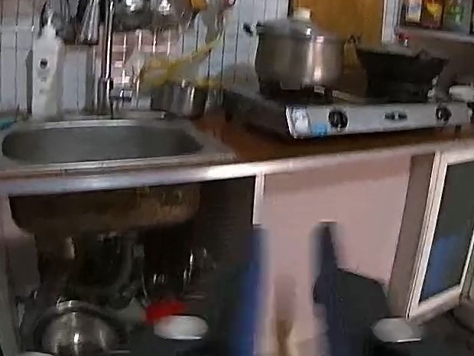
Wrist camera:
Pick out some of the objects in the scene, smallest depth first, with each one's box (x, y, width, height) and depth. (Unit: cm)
gas stove: [223, 87, 249, 52]; 112.5 cm
white soap bottle: [28, 24, 36, 95]; 116.0 cm
silver cooking pot: [245, 10, 102, 79]; 121.8 cm
silver cooking pot: [150, 81, 59, 38]; 135.0 cm
black wok: [356, 44, 91, 46]; 144.3 cm

